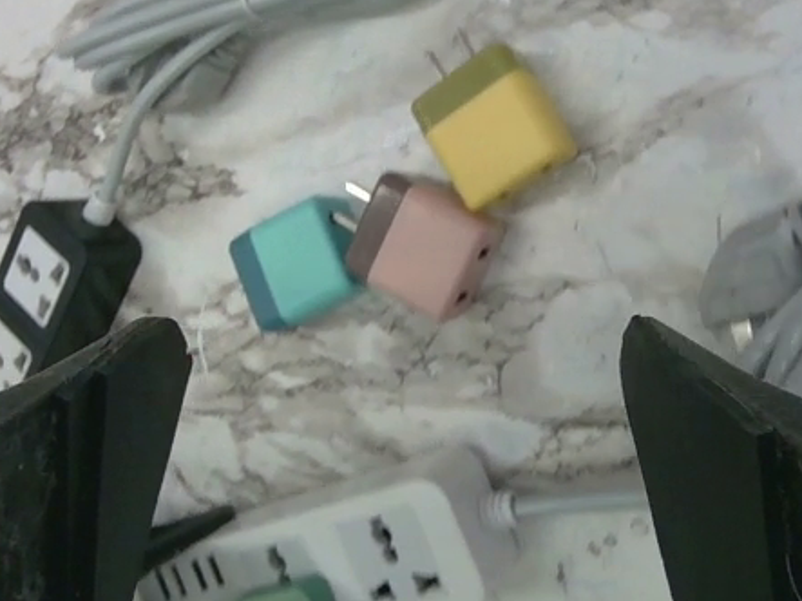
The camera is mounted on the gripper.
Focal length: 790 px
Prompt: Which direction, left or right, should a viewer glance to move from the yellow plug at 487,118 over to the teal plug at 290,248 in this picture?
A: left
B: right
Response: A

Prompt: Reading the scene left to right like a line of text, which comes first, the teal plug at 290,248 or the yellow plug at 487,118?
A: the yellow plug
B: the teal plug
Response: B

